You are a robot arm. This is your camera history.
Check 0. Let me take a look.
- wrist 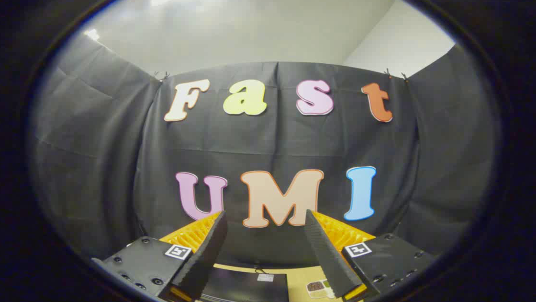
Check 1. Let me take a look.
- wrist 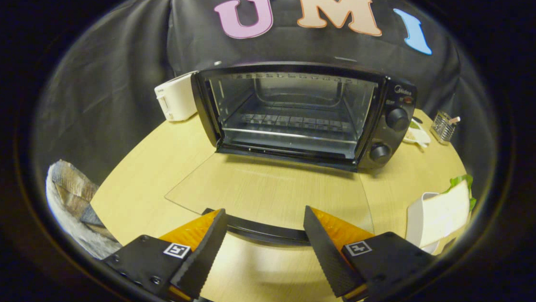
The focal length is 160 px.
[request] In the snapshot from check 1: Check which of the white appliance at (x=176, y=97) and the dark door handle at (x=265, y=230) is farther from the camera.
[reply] The white appliance
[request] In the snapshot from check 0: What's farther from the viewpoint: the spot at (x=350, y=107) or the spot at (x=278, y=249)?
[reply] The spot at (x=350, y=107)
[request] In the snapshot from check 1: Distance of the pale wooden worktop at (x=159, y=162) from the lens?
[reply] Roughly 32.1 cm
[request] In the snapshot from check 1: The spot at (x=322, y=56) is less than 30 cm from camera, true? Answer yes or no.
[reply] No
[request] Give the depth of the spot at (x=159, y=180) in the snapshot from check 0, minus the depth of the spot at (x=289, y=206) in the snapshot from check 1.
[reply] 50.3 cm
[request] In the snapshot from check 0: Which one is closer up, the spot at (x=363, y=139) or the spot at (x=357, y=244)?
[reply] The spot at (x=357, y=244)
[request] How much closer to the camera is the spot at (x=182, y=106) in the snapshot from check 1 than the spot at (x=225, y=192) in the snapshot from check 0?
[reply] 22.7 cm
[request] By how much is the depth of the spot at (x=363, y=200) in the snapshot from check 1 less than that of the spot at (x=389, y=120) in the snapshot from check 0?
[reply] 48.9 cm
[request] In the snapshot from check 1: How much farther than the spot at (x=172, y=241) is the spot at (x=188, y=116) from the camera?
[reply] Roughly 40.7 cm
